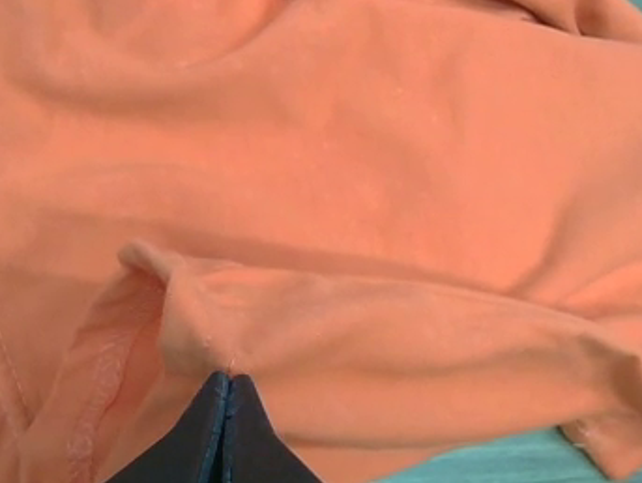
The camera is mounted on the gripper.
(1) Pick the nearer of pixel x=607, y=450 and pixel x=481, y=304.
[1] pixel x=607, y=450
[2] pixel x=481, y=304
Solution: 2
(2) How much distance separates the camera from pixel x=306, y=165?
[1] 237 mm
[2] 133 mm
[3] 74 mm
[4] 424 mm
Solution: 1
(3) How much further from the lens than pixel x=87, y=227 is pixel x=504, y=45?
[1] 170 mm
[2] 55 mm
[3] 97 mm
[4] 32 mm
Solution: 2
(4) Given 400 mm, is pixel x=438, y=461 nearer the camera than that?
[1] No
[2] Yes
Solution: 2
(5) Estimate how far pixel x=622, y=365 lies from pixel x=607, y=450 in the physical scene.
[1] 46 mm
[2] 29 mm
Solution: 1
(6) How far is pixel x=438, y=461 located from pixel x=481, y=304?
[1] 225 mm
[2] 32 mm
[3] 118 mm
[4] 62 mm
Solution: 4
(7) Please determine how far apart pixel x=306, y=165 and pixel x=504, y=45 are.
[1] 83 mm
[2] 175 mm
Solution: 1
